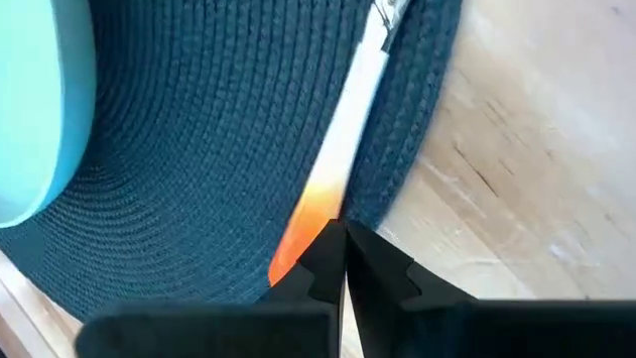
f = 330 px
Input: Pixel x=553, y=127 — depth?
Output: Roughly 8.9 centimeters.
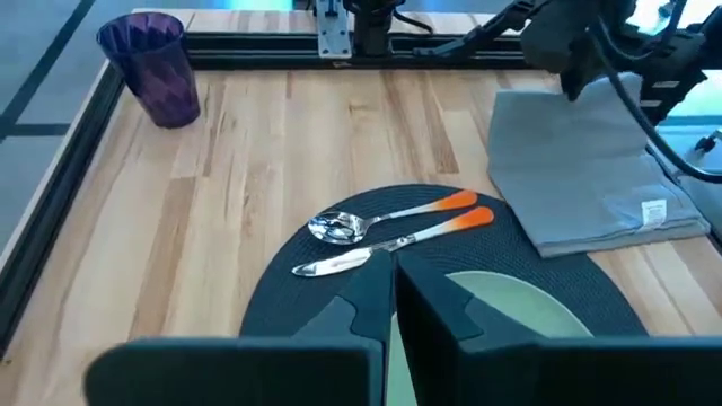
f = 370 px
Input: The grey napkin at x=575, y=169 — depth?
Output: Roughly 47.6 centimeters.
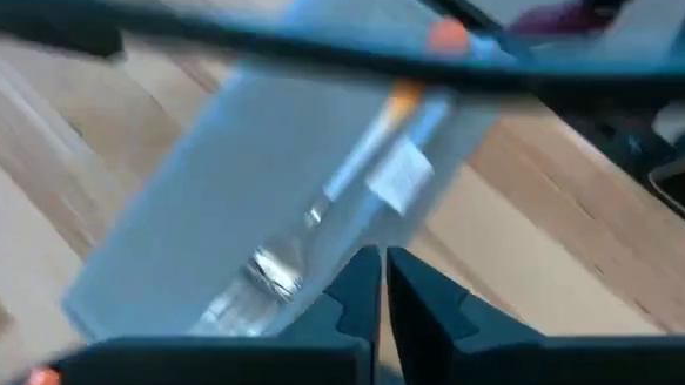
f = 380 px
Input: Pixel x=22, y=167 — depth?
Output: Roughly 22.8 centimeters.
